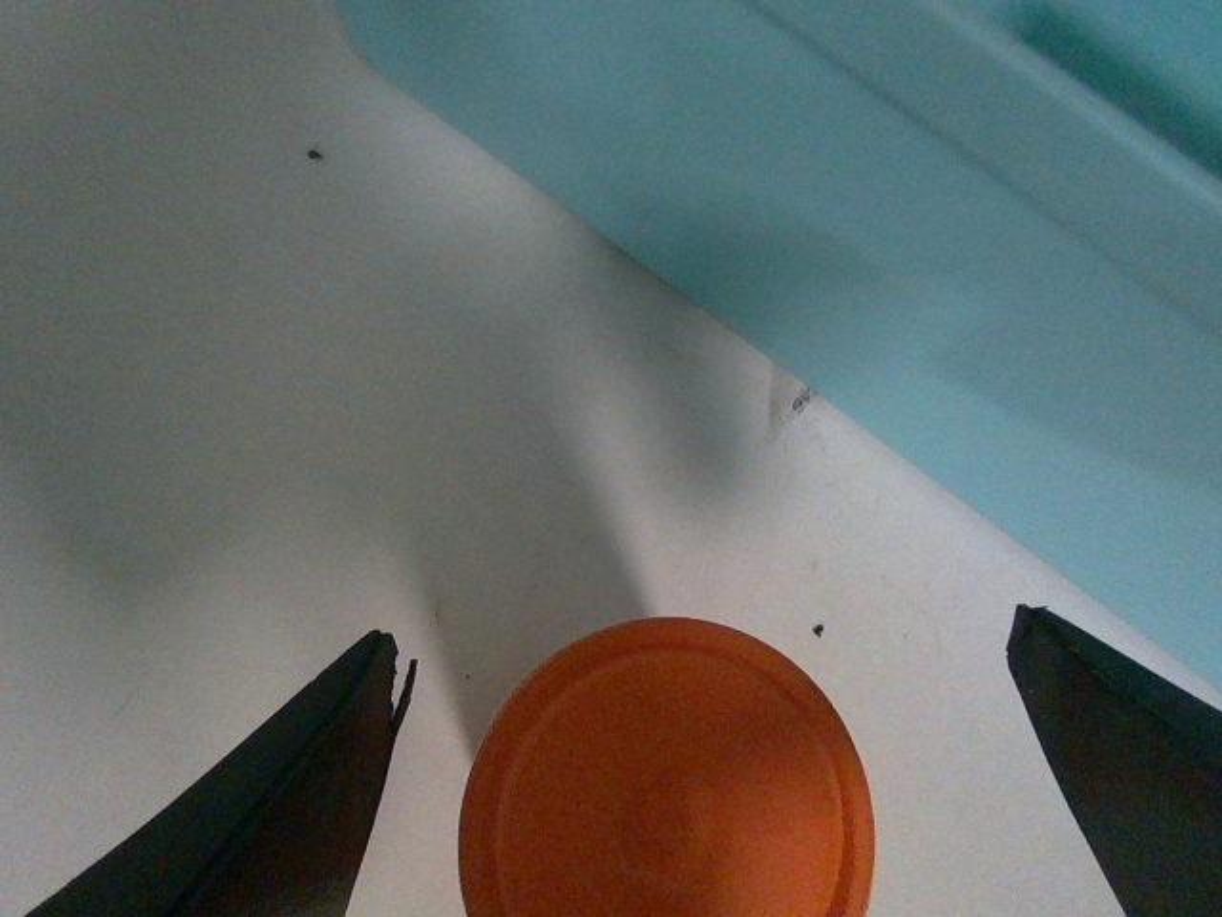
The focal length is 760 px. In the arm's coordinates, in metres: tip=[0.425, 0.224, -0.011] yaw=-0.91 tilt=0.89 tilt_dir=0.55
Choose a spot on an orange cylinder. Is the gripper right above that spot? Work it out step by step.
Orange cylinder: at (667, 784)
Where the gripper would land: (671, 638)
Error right in the image ≈ -0.004 m
Error up in the image ≈ -0.018 m
Image right, in the arm's axes = (cos(yaw), sin(yaw)) = (cos(-0.91), sin(-0.91)) = (0.614, -0.790)
Image up, in the arm's axes = (-sin(yaw), cos(yaw)) = (0.790, 0.614)
Move = error right × image right + error up × image up = -0.004 × (0.614, -0.790) + (-0.018) × (0.790, 0.614) = (-0.017, -0.008) m
New position = tip + move = (0.425, 0.224) + (-0.017, -0.008) = (0.408, 0.216) m
Length of the move = √((-0.017)² + (-0.008)²) = 0.019 m
Lined up (within 0.02 m)? 0.019 < 0.02, so yes
